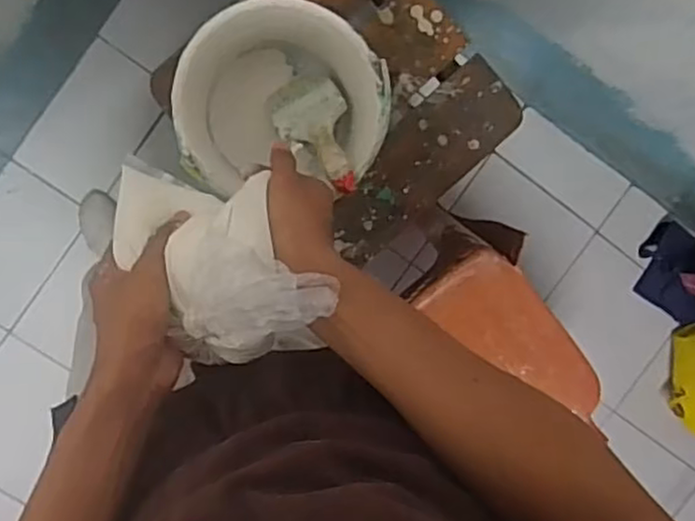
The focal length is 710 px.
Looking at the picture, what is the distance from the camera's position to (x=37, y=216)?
1.397m

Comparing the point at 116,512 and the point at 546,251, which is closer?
the point at 116,512

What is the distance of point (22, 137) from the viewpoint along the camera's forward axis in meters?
1.344

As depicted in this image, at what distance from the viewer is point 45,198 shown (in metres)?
1.393

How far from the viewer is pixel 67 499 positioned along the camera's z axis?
415mm

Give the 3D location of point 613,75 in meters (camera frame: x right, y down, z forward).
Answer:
(0.404, -0.282, 1.073)

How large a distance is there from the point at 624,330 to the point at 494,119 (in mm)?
952

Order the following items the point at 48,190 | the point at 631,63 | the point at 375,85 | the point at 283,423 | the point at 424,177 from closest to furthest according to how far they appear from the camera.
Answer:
the point at 283,423
the point at 375,85
the point at 424,177
the point at 631,63
the point at 48,190

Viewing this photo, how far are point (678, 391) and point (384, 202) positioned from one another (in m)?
1.089

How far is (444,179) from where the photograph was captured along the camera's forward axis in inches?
30.13

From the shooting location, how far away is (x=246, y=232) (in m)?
0.493

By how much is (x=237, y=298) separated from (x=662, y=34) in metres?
0.718

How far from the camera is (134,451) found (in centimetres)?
45.3

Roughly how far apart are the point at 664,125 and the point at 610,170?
1.284ft

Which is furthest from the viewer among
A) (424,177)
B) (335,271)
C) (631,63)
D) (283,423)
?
(631,63)

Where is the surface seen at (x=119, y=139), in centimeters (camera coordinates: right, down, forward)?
(-47.0, -24.9, 145.5)

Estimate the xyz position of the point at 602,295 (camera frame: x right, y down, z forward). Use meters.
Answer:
(0.553, 0.076, 1.529)

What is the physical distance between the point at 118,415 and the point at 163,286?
93mm

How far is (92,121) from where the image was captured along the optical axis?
1.411 m

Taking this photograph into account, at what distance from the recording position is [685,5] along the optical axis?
786 millimetres

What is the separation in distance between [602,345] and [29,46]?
1301mm

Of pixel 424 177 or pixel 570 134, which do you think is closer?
pixel 424 177
